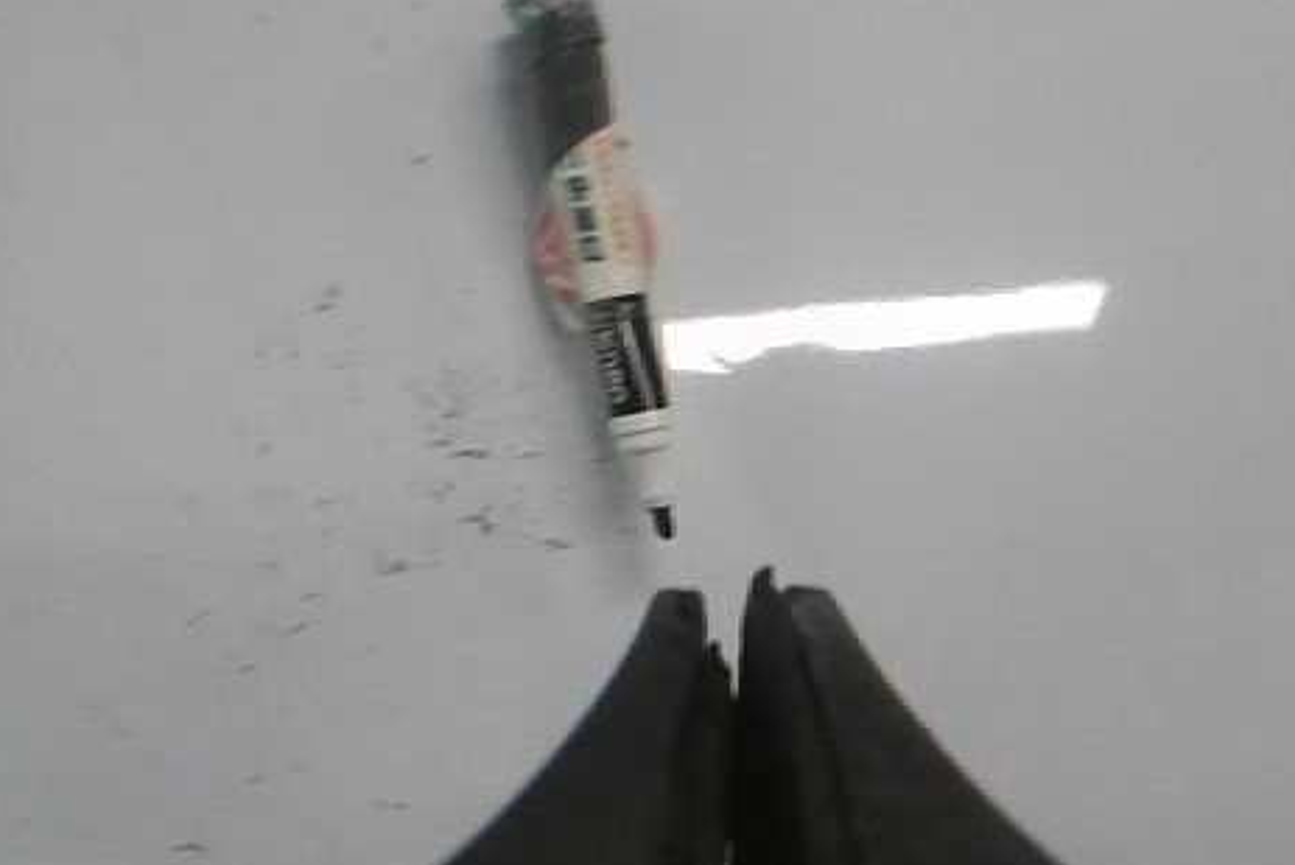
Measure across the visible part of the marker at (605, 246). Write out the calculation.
True size ≈ 2.9 cm
Edge pixels: (535, 254), (655, 242)
Apparent size = √((655 − 535)² + (254 − 242)²) = 121 px
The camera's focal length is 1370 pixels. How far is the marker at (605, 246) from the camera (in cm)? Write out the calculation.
Distance = focal length × true size ÷ apparent size = 1370 × 2.9 ÷ 121 = 32.8 cm
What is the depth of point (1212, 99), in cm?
36.1
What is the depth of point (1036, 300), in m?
0.355
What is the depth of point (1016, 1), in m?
0.355
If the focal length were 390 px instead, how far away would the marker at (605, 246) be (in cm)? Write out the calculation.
Distance = focal length × true size ÷ apparent size = 390 × 2.9 ÷ 121 = 9.3 cm
